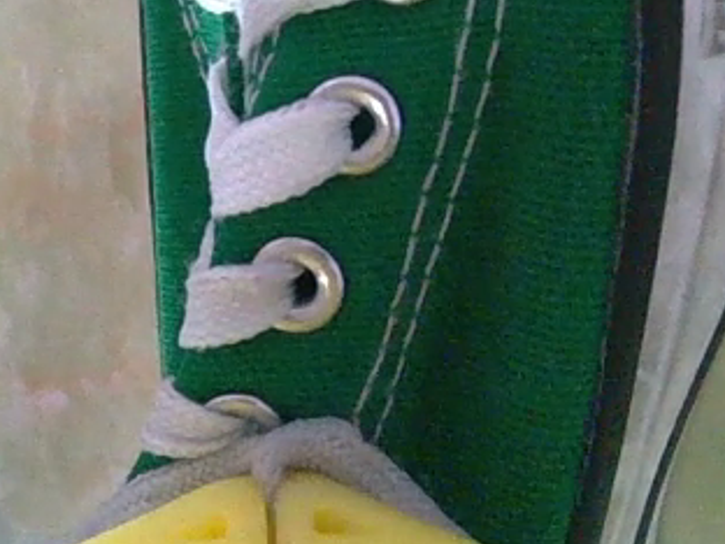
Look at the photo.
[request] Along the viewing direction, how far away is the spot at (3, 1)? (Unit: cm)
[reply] 22.1
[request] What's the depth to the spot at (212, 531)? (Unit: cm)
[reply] 8.1
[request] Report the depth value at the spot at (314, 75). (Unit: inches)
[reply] 3.4
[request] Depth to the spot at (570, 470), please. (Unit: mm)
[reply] 88
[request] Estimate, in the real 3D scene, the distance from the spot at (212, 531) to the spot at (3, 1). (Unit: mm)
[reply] 186
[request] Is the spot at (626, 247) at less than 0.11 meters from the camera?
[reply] Yep
